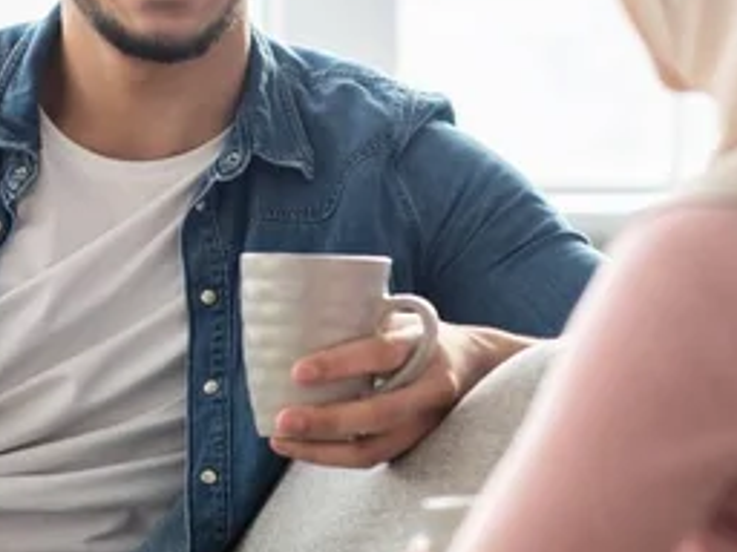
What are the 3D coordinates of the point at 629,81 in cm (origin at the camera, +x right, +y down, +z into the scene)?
(39, -29, 351)

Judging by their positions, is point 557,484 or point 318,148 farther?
point 318,148

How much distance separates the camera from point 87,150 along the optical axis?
87.5 inches

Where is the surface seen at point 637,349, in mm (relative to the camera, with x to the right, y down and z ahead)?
(111, 30, 980)

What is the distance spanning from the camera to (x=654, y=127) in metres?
3.53

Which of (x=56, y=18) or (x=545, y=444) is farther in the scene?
(x=56, y=18)

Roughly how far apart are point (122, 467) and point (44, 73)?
1.37 feet

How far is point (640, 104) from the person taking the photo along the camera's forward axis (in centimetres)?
352

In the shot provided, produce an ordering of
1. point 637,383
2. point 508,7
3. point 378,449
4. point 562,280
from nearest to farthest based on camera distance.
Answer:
point 637,383 < point 378,449 < point 562,280 < point 508,7

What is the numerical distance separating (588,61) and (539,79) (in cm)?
8

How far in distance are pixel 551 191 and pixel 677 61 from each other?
2307 mm

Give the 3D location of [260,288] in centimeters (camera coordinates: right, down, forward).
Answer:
(-7, 1, 156)

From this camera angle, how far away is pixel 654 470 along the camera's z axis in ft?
3.22

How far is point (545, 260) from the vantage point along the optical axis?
2123 mm

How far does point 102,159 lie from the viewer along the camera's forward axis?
7.27 ft

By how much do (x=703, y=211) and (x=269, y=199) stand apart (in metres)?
1.18

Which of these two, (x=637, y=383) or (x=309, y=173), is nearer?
(x=637, y=383)

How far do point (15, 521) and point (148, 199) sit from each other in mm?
319

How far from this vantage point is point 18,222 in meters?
2.18

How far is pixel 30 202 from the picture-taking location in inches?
86.2

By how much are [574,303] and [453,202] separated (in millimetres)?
150

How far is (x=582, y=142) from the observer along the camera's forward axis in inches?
138

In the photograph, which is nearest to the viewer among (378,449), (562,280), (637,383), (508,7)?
(637,383)
